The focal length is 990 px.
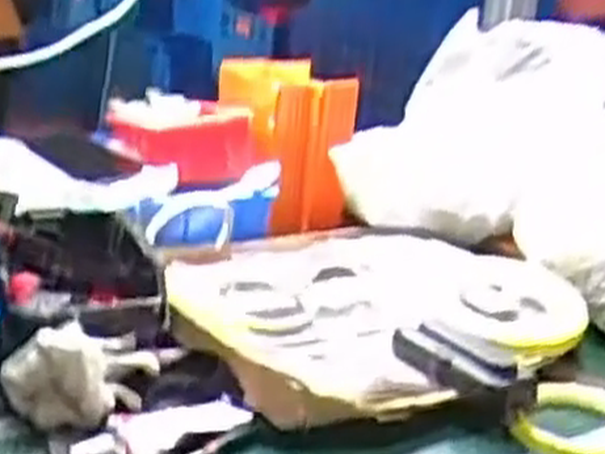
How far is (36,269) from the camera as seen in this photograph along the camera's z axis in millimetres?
685

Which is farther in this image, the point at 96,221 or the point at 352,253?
the point at 352,253

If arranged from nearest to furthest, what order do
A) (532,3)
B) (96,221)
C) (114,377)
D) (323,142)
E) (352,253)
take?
(114,377) → (96,221) → (352,253) → (323,142) → (532,3)

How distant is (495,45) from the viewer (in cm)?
95.9

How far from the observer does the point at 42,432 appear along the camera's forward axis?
24.58 inches

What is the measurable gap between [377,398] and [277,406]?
75 mm

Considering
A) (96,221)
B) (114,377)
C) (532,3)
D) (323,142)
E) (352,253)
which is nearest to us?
(114,377)

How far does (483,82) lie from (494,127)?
6.4cm

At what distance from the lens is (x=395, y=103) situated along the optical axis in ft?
9.601

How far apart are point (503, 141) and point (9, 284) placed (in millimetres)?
587

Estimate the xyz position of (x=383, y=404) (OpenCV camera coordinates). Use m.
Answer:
(0.054, 0.118, 0.665)

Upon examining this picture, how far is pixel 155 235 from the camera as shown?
79.8cm

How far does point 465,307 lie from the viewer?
0.810 m

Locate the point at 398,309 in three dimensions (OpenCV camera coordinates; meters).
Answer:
(0.075, 0.065, 0.791)

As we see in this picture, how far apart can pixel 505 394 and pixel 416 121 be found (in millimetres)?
378

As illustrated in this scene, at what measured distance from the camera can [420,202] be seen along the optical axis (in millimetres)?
1032

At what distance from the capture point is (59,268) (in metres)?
0.692

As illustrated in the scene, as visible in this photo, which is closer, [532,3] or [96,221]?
[96,221]

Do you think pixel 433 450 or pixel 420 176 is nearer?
pixel 433 450

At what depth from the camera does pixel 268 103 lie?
940mm

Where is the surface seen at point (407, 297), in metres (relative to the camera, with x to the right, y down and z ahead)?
(0.085, 0.057, 0.816)

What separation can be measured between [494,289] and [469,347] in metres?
0.130

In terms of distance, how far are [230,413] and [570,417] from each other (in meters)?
0.239
